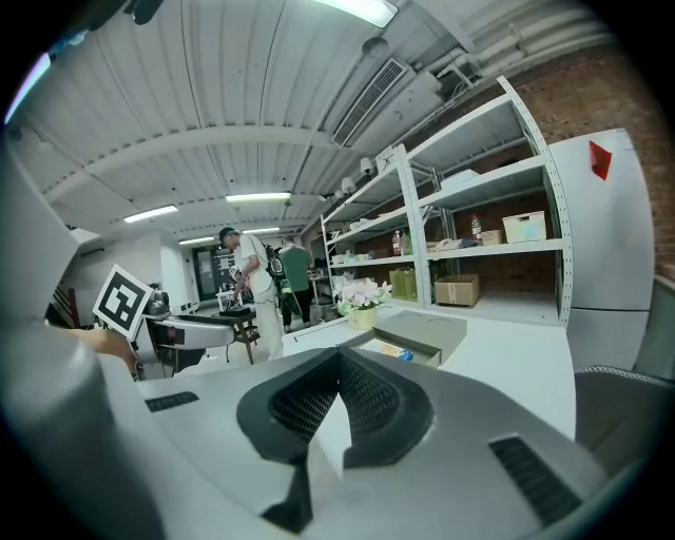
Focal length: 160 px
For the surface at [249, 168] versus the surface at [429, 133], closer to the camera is the surface at [429, 133].
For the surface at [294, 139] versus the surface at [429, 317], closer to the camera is the surface at [429, 317].
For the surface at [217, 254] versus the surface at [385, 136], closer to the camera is the surface at [385, 136].
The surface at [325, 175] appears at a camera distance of 305 centimeters.
